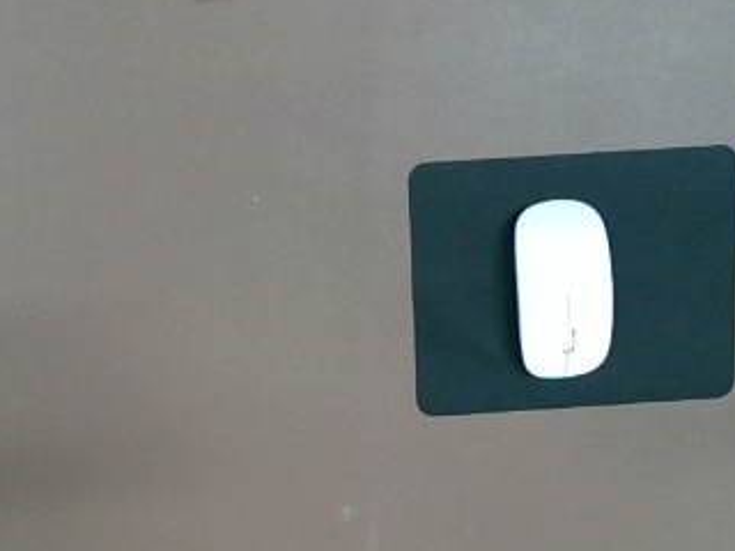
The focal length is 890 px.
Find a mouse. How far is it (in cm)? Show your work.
Position in the image: (563, 258)
Edges: (559, 200), (569, 376)
Span in pixels = √((569 − 559)² + (376 − 200)²) = 176 px
True span ≈ 11.1 cm
Depth = focal length × true span ÷ span in pixels = 890 × 11.1 ÷ 176 = 56.1 cm
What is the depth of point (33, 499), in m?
0.58
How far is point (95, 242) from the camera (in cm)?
55.5
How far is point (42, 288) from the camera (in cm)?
55.9
